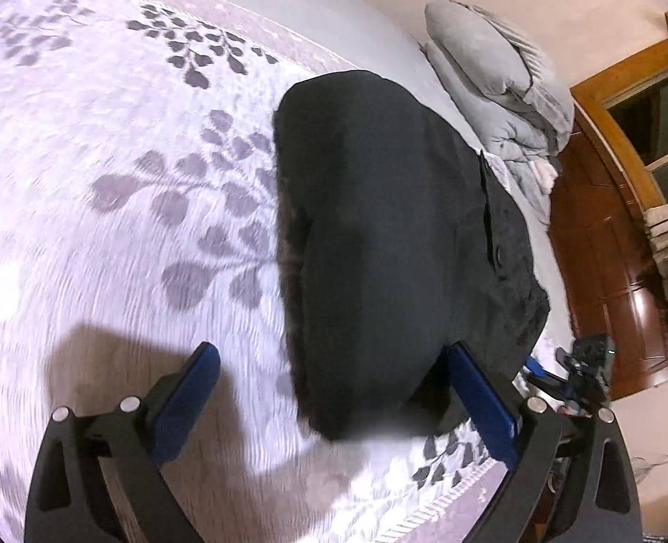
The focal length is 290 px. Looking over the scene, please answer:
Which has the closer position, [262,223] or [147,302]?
[147,302]

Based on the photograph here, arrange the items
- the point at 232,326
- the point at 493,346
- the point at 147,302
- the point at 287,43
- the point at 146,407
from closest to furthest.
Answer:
the point at 146,407 < the point at 147,302 < the point at 232,326 < the point at 493,346 < the point at 287,43

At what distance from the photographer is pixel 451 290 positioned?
0.133 metres

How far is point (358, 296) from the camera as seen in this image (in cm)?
12.1

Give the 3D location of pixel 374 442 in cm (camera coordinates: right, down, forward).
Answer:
(2.6, 11.0, 16.1)

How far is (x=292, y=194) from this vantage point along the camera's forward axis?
180 millimetres

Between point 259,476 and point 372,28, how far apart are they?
1056 mm

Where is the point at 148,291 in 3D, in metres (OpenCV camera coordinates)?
(-0.083, 0.009, 0.110)

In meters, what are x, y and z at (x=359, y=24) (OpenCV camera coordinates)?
(0.076, -0.727, 0.611)

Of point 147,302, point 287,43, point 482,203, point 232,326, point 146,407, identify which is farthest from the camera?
point 287,43

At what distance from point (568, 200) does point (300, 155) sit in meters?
1.547

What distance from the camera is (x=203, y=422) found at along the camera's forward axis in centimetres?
10.5

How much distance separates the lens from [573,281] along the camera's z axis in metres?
1.015

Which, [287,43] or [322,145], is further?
[287,43]

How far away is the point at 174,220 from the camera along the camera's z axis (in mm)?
130

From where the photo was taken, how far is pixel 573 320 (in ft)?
3.141

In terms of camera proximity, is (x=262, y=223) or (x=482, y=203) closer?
(x=262, y=223)

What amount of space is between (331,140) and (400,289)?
0.094 m

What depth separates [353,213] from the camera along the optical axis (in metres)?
0.132

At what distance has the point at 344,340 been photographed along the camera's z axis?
0.391 feet

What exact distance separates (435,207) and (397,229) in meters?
0.035

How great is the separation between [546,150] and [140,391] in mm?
1452

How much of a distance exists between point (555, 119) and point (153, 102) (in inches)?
47.78
